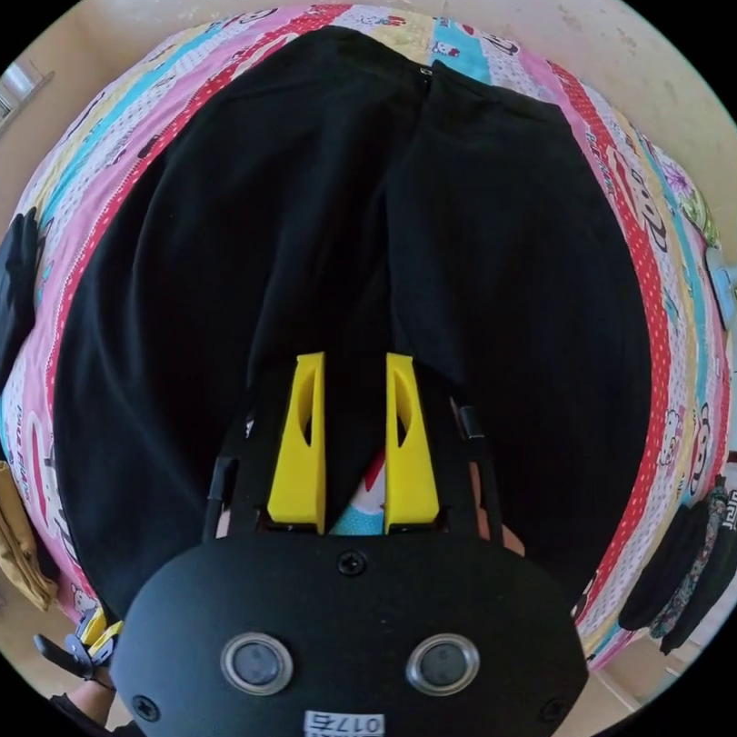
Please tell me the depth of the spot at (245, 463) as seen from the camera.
Roughly 2.7 in.
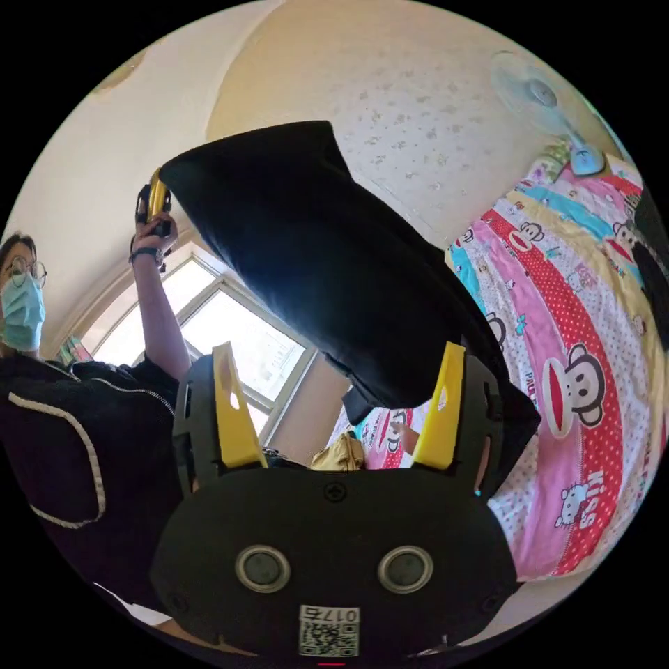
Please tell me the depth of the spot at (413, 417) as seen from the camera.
Roughly 23.5 in.
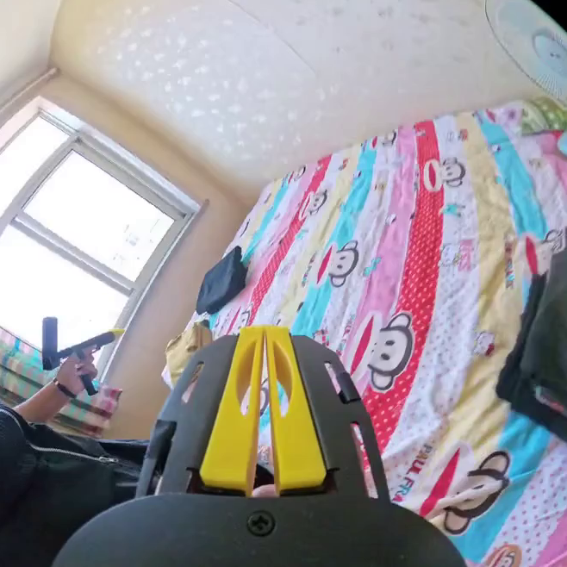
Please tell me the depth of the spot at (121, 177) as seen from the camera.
Roughly 62.2 in.
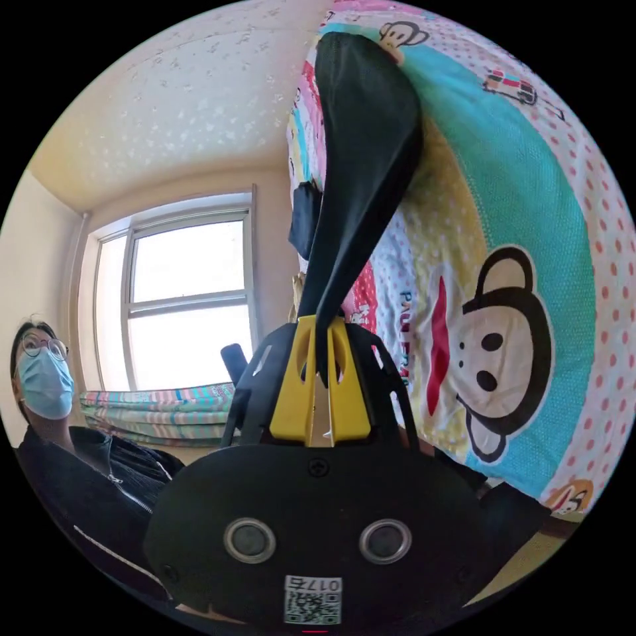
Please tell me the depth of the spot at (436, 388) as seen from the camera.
Roughly 6.5 in.
